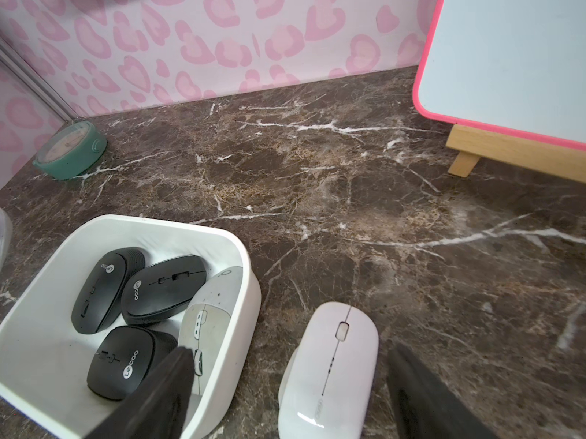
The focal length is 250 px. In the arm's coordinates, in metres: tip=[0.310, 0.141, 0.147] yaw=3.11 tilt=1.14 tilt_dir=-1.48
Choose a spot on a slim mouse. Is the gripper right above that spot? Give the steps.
Slim mouse: pixel (329, 364)
Going straight down, the gripper lands at: (325, 391)
Error right in the picture ~ 0.005 m
Error up in the picture ~ 0.015 m
Picture right, in the arm's axes = (cos(yaw), sin(yaw)) = (cos(3.11), sin(3.11)) = (-1.000, 0.032)
Picture up, in the arm's axes = (-sin(yaw), cos(yaw)) = (-0.032, -1.000)
Move = error right * picture right + error up * picture up = 0.005 * (-1.000, 0.032) + 0.015 * (-0.032, -1.000) = (-0.005, -0.015) m
Target = tip + move = (0.310, 0.141) + (-0.005, -0.015) = (0.305, 0.126) m
Length of the move = sqrt((-0.005)**2 + (-0.015)**2) = 0.016 m
Lined up (within 0.02 m)? 0.016 < 0.02, so yes
